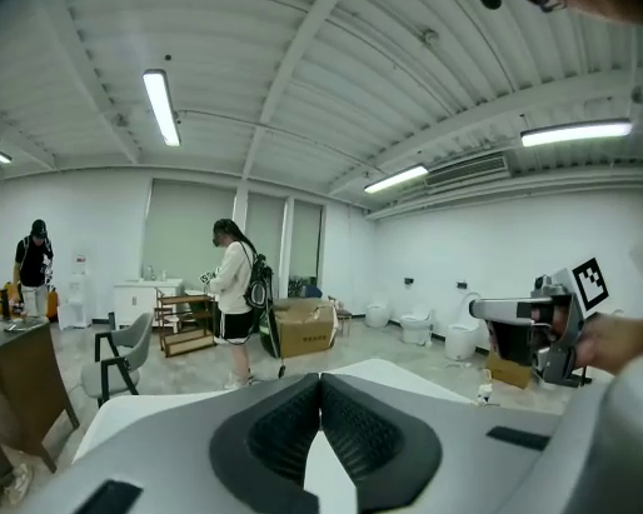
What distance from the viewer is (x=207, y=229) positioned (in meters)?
3.302

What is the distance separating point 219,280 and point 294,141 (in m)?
2.384

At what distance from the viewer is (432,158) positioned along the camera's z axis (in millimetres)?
2624

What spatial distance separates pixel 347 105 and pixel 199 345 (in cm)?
351.0

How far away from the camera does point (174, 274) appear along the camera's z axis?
115.74 inches

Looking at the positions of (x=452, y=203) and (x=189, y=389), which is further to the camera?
(x=452, y=203)

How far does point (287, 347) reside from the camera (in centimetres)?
223.8

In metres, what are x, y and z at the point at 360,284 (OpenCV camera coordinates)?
(1.007, 0.694, 4.726)

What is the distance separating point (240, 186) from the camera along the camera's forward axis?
3.550 m

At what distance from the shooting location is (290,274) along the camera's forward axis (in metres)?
4.088

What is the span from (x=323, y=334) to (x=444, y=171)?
3.137 m

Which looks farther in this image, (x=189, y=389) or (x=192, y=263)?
(x=192, y=263)

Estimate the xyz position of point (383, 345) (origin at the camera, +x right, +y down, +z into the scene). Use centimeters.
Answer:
(105.2, 147.8, 288.2)

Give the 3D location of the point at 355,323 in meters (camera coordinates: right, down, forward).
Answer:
(0.800, 1.520, 4.144)

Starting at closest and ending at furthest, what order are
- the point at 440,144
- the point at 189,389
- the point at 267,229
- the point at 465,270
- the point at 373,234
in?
the point at 189,389 < the point at 440,144 < the point at 465,270 < the point at 267,229 < the point at 373,234

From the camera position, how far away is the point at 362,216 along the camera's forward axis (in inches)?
192.00

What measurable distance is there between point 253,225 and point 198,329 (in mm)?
2230

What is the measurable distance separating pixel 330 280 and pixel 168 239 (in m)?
3.462

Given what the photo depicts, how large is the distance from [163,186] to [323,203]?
11.009 feet

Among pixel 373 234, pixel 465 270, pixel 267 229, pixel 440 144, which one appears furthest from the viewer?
pixel 373 234

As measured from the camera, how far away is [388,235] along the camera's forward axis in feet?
15.262

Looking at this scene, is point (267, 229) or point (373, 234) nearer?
point (267, 229)

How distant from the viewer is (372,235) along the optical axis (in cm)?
500.0
